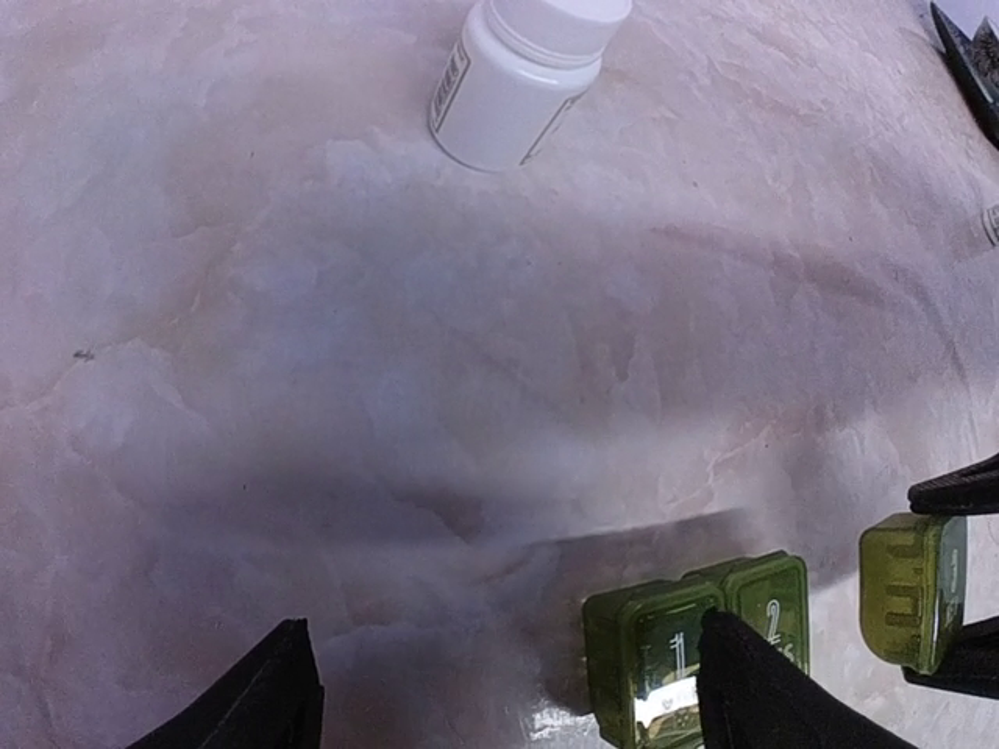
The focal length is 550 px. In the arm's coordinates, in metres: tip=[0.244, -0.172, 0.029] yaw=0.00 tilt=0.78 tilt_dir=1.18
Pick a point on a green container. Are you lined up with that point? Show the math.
Green container: pixel (913, 554)
Where the gripper would land if it went straight down: (471, 626)
Gap right in the image ≈ 0.096 m
Gap up in the image ≈ 0.006 m
Image right, in the arm's axes = (cos(yaw), sin(yaw)) = (cos(0.00), sin(0.00)) = (1.000, 0.000)
Image up, in the arm's axes = (-sin(yaw), cos(yaw)) = (0.000, 1.000)
Move = gap right × image right + gap up × image up = 0.096 × (1.000, 0.000) + 0.006 × (0.000, 1.000) = (0.096, 0.006) m
Goal = tip + move = (0.244, -0.172) + (0.096, 0.006) = (0.340, -0.166) m
Length of the move = √(0.096² + 0.006²) = 0.096 m
Lined up (within 0.02 m)? 0.096 ≥ 0.02, so no
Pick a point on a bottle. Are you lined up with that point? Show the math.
Bottle: pixel (525, 61)
Where the gripper would land if it went straight down: (471, 626)
Gap right in the image ≈ 0.000 m
Gap up in the image ≈ 0.116 m
Image right, in the arm's axes = (cos(yaw), sin(yaw)) = (cos(0.00), sin(0.00)) = (1.000, 0.000)
Image up, in the arm's axes = (-sin(yaw), cos(yaw)) = (0.000, 1.000)
Move = gap right × image right + gap up × image up = 0.000 × (1.000, 0.000) + 0.116 × (0.000, 1.000) = (0.000, 0.116) m
Goal = tip + move = (0.244, -0.172) + (0.000, 0.116) = (0.244, -0.056) m
Length of the move = √(0.000² + 0.116²) = 0.116 m
Lined up (within 0.02 m)? 0.116 ≥ 0.02, so no
